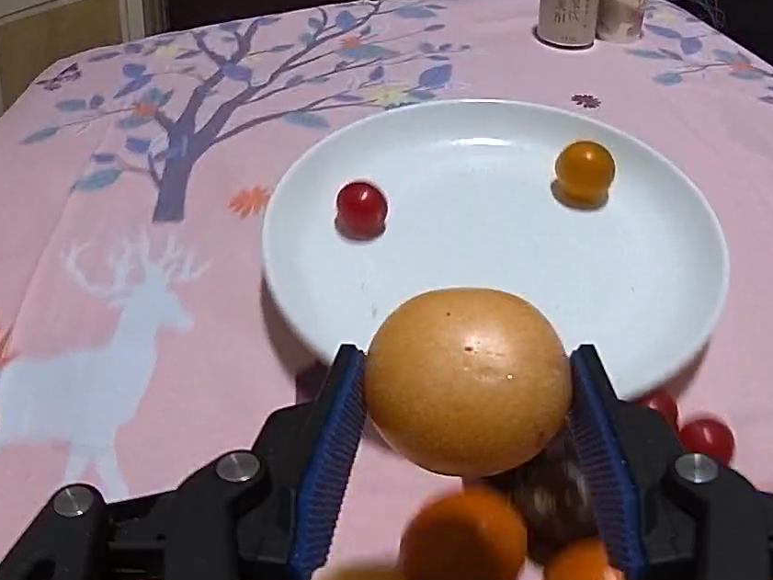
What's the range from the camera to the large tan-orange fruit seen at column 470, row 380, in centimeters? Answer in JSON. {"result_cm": 10.5}
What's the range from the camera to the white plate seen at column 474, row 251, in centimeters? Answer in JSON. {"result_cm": 32.4}
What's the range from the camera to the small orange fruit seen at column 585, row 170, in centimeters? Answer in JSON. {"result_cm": 34.6}
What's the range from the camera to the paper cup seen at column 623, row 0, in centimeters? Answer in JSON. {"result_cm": 57.6}
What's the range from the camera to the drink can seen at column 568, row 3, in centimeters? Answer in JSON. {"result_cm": 55.7}
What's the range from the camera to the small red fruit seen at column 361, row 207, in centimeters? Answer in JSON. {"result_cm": 31.6}
